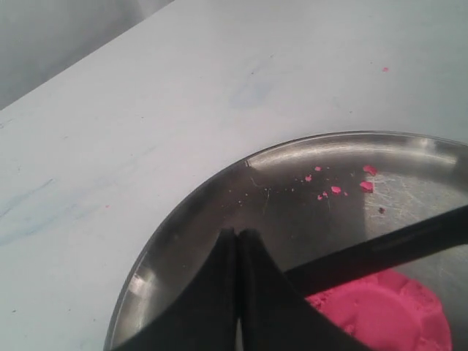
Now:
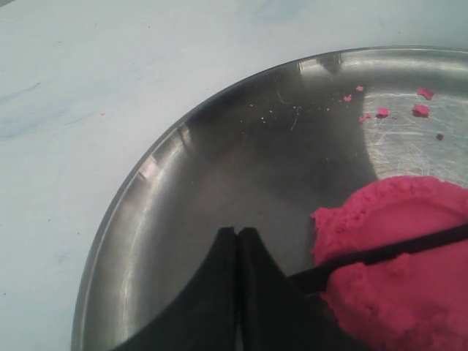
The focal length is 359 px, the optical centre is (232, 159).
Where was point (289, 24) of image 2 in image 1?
[262, 107]
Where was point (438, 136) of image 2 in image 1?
[380, 209]
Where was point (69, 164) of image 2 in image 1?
[82, 254]
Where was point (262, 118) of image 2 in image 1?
[239, 202]
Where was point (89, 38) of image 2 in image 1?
[94, 130]
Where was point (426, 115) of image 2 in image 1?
[371, 191]
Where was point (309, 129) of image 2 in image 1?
[278, 208]
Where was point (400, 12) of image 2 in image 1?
[353, 92]
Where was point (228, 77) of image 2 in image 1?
[212, 162]
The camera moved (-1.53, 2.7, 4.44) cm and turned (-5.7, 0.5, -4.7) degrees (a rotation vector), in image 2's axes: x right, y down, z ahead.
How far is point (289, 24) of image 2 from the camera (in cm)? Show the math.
Same point in image 1: (262, 107)
Lens distortion: small
With the camera's turn undone = (262, 107) rotated by (5.7, -0.5, 4.7) degrees = (265, 73)
Disparity in y = 73 - 24 = 49 px
Pixels from centre = 73 - 159 = -86 px
Depth = (focal length * move down - pixels from centre * move ahead) / disparity = (359 * 2.7 - (-86) * 4.44) / 49 = (969.3 - (-381.84)) / 49 = 1351.14 / 49 = 27.6 cm
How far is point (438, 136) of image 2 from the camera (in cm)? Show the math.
Same point in image 1: (380, 209)
Lens distortion: small
With the camera's turn undone = (380, 209) rotated by (5.7, -0.5, 4.7) degrees = (372, 185)
Disparity in x = 372 - 438 = -66 px
Pixels from centre = 372 - 232 = 140 px
Depth = (focal length * move right - pixels from centre * move ahead) / disparity = (359 * (-1.53) - 140 * 4.44) / (-66) = (-549.27 - 621.6) / (-66) = -1170.87 / (-66) = 17.7 cm
